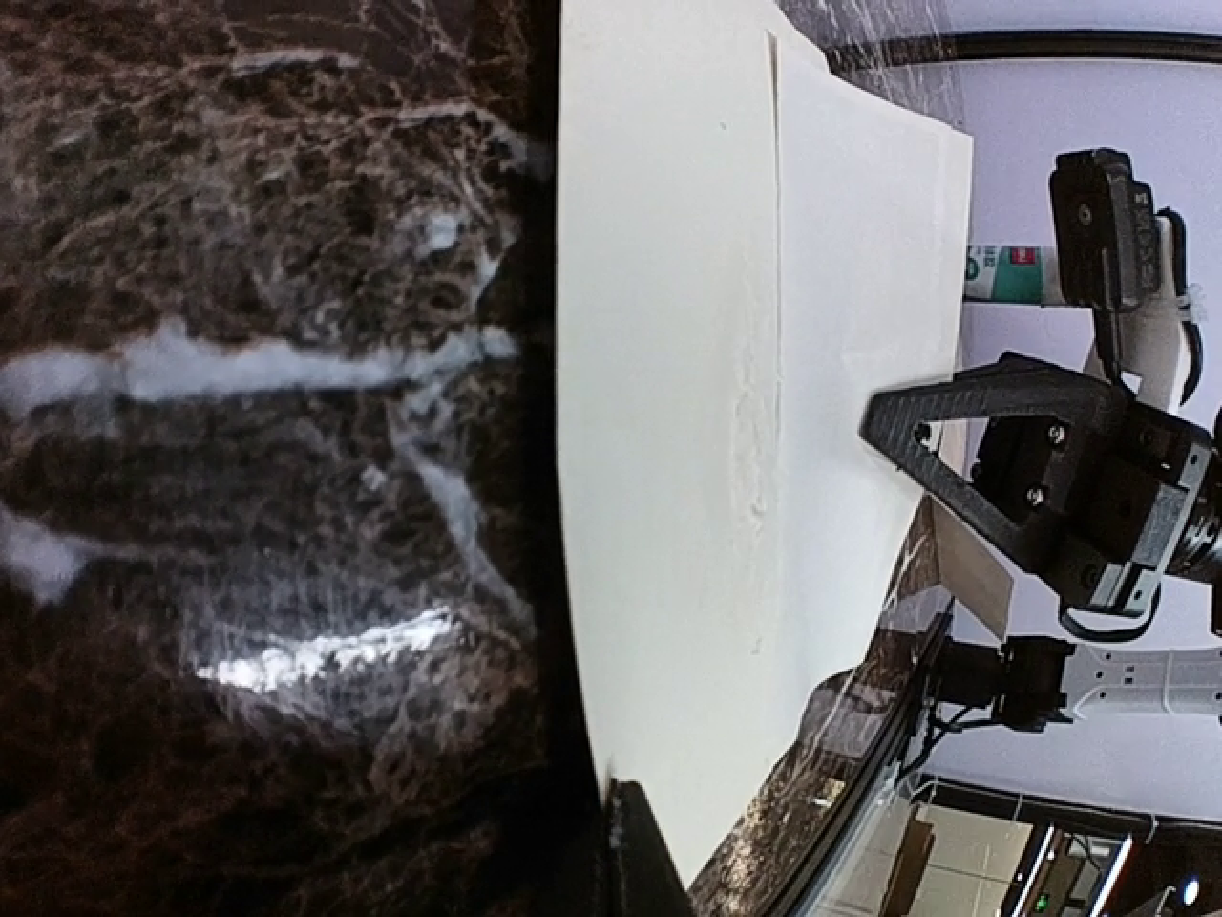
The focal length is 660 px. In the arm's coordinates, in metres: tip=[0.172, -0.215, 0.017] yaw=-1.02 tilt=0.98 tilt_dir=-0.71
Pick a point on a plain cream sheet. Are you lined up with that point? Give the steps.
Plain cream sheet: pixel (736, 526)
Where the gripper would land if it went straight down: (565, 790)
Offset right in the image ≈ 0.056 m
Offset up in the image ≈ 0.032 m
Image right, in the arm's axes = (cos(yaw), sin(yaw)) = (cos(-1.02), sin(-1.02)) = (0.523, -0.852)
Image up, in the arm's axes = (-sin(yaw), cos(yaw)) = (0.852, 0.523)
Move = offset right × image right + offset up × image up = 0.056 × (0.523, -0.852) + 0.032 × (0.852, 0.523) = (0.057, -0.031) m
Target = tip + move = (0.172, -0.215) + (0.057, -0.031) = (0.229, -0.246) m
Distance to move = √(0.057² + (-0.031)²) = 0.065 m
Lined up (within 0.02 m)? 0.065 ≥ 0.02, so no
